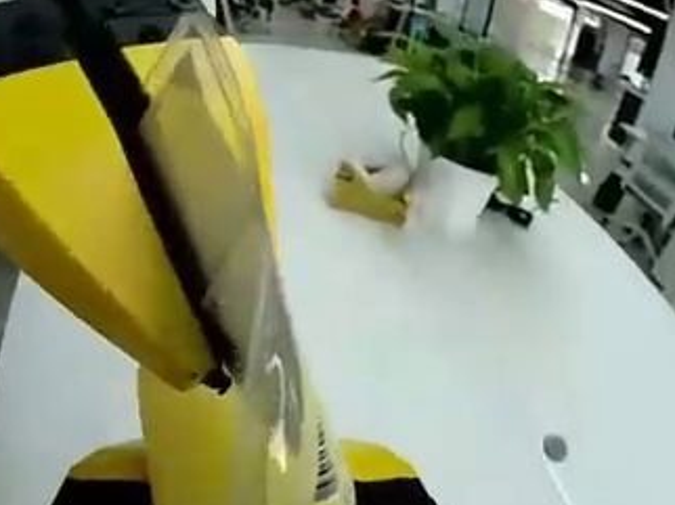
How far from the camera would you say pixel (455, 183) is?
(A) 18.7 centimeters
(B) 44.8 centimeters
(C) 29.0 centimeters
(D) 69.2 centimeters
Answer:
D
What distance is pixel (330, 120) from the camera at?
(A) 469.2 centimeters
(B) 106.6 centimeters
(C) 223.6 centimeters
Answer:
B
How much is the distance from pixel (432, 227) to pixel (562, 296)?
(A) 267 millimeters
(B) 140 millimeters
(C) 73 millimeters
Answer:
A
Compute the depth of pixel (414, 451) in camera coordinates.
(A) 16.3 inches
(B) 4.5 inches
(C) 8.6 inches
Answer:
A
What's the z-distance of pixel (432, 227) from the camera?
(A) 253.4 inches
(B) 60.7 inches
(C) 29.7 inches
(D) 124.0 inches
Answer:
C
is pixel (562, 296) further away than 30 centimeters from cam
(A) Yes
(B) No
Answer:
A
